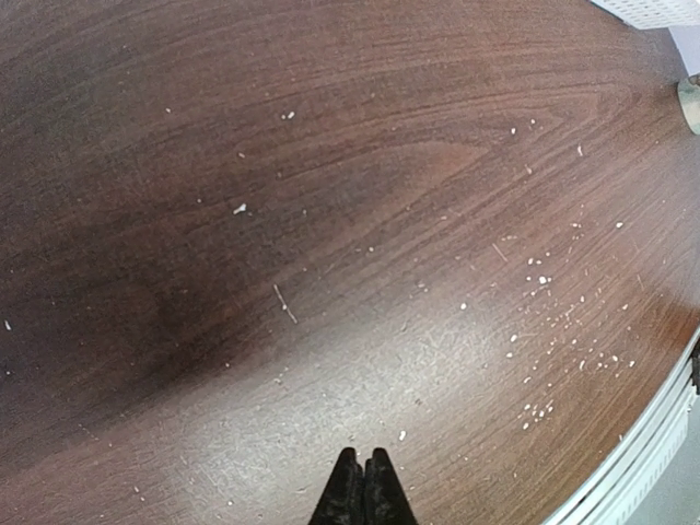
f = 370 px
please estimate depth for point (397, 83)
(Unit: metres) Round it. 0.17 meters.
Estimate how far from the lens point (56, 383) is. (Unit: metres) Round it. 0.12 meters.
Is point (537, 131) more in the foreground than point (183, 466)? No.
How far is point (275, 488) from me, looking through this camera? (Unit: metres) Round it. 0.15 meters.
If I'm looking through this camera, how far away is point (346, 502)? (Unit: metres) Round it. 0.07 meters.
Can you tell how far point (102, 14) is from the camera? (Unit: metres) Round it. 0.12 meters.
